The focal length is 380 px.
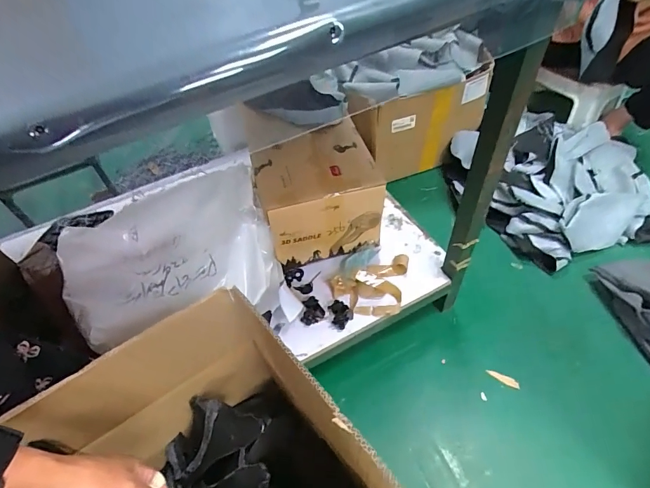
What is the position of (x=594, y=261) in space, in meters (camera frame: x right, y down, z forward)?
(0.751, 0.049, 1.072)

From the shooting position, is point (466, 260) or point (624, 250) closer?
point (466, 260)

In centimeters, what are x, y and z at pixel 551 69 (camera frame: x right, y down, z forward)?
(76.5, -58.9, 130.0)

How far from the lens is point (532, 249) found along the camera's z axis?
3.638 ft

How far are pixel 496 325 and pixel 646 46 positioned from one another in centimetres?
99.8

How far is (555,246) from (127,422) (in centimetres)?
110.4

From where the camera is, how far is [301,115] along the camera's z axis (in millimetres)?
990

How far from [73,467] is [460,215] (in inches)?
28.71

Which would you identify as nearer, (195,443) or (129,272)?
(195,443)

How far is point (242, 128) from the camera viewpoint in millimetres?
1144

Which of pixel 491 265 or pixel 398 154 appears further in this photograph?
pixel 398 154

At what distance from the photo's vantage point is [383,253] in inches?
38.23

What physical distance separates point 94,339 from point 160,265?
0.190 meters

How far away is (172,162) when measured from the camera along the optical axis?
58.27 inches

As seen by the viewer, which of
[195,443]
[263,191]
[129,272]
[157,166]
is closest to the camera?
[195,443]

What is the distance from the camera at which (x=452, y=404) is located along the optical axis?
0.891m

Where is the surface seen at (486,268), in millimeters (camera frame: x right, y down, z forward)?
(461, 70, 1097)

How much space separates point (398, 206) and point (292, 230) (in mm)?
351

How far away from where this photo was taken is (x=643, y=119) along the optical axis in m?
1.079

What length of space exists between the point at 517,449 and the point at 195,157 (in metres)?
1.421

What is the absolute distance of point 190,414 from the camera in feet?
2.081

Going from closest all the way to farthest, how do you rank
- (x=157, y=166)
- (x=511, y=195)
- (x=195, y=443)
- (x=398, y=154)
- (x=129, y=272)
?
(x=195, y=443), (x=129, y=272), (x=511, y=195), (x=398, y=154), (x=157, y=166)

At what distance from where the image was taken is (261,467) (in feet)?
1.575
